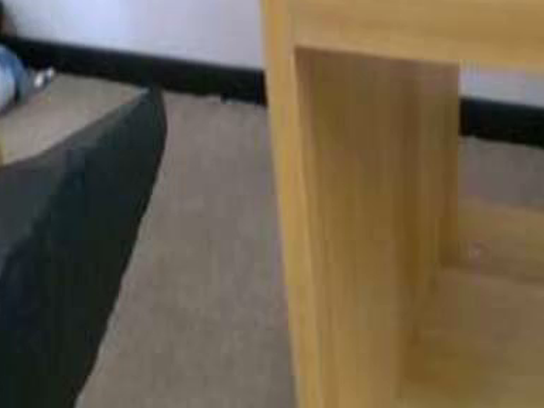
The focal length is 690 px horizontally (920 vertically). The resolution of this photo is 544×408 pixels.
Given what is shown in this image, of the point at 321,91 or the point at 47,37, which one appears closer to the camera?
the point at 321,91

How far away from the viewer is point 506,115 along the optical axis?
39.81 inches

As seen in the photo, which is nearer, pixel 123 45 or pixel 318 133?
pixel 318 133

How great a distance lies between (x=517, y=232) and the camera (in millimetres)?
733

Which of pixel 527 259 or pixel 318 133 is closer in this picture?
pixel 318 133

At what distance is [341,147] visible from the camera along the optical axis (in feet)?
1.440

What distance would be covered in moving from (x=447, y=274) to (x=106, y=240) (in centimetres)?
64.8

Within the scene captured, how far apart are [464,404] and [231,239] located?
17.81 inches

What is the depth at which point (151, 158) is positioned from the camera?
0.423ft

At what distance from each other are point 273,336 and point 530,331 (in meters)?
0.321

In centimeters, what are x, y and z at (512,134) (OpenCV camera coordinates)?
(37.1, -7.8, 101.7)

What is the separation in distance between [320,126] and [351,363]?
16.4 centimetres

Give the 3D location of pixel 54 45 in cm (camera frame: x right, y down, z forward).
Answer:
(-41.2, -23.2, 140.1)

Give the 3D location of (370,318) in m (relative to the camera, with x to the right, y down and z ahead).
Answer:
(0.079, 0.067, 0.539)

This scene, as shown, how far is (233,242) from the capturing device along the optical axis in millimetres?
991

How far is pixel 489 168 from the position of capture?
98.4cm

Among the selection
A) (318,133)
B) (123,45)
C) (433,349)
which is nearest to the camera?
(318,133)

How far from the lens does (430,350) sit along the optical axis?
2.187ft

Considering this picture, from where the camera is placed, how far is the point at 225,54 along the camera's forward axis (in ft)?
4.002

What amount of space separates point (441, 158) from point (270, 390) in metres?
0.282

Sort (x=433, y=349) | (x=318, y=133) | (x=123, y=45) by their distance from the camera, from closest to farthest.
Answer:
(x=318, y=133)
(x=433, y=349)
(x=123, y=45)

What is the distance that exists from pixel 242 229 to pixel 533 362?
47.8 centimetres

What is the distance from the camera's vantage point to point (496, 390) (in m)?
0.624
